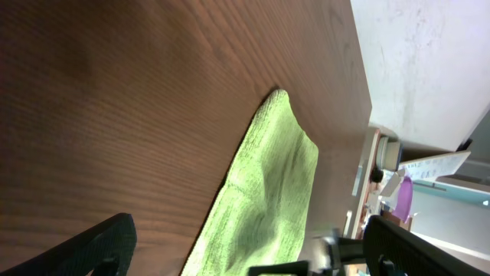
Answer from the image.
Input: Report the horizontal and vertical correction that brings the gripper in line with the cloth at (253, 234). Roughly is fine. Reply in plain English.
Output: 9 mm to the right and 204 mm down.
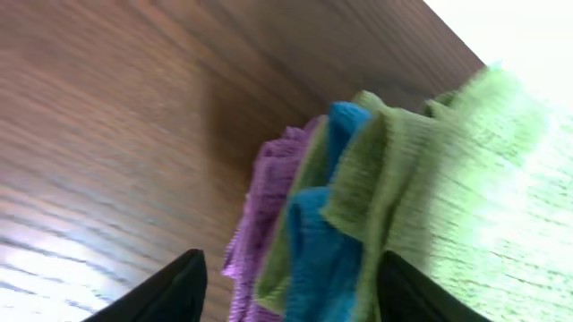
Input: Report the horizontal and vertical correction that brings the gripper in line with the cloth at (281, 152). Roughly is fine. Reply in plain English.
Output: 3 mm to the left and 1 mm up.
